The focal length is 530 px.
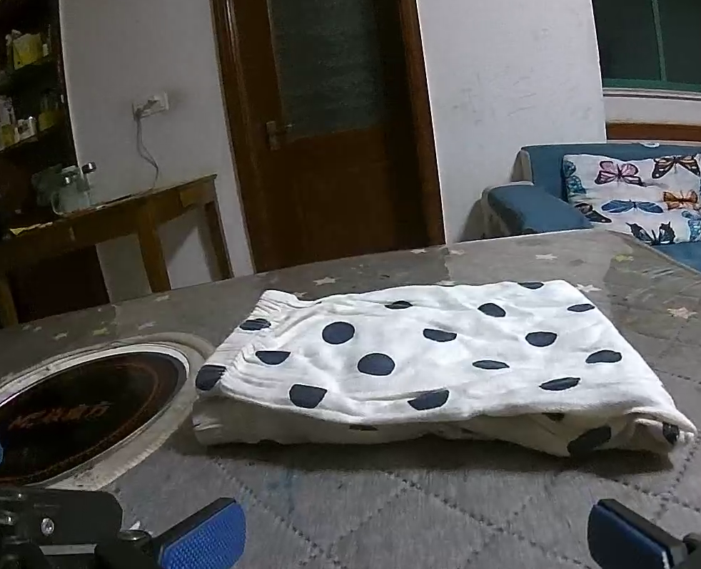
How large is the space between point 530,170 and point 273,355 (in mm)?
2035

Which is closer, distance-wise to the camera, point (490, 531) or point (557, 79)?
point (490, 531)

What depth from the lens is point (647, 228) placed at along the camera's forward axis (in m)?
1.753

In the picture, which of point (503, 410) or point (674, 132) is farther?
point (674, 132)

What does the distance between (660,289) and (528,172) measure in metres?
1.813

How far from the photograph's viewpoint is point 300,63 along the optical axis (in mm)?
2392

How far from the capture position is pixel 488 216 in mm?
2106

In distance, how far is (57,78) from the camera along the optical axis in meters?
2.207

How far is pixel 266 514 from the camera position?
0.222 m

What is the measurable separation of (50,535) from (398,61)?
2510mm

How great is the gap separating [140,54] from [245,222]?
3.195 ft

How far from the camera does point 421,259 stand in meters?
0.629

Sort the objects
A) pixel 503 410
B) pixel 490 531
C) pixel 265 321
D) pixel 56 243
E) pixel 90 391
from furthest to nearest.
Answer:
pixel 56 243 → pixel 90 391 → pixel 265 321 → pixel 503 410 → pixel 490 531

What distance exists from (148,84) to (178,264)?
0.872 meters

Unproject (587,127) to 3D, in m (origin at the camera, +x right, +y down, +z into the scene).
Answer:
(1.017, -0.739, 2.120)

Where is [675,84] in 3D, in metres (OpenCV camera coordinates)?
(1.878, -1.307, 2.596)

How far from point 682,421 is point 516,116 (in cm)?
218.5

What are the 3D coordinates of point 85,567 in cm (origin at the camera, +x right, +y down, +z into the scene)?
(-5.2, 5.0, 7.9)

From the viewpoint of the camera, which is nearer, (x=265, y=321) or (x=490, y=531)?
(x=490, y=531)

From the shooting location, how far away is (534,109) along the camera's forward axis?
2.126 metres

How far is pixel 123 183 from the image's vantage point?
7.682 ft

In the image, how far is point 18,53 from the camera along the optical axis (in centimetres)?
215.4

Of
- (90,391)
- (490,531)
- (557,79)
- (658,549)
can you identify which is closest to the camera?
(658,549)
